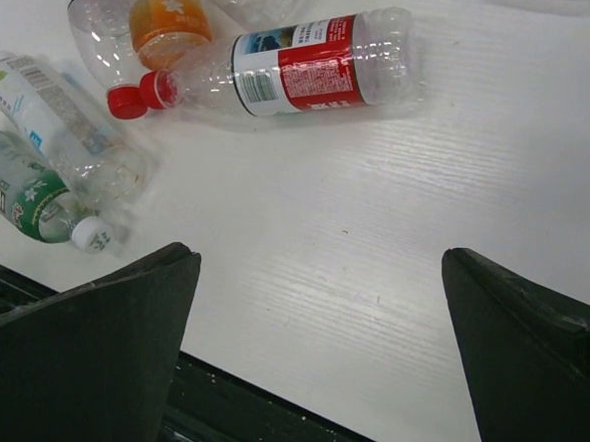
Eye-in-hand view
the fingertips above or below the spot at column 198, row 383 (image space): Above
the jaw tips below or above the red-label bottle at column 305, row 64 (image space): Below
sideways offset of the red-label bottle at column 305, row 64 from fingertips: Left 0.012 metres
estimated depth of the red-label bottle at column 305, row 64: 0.290 metres
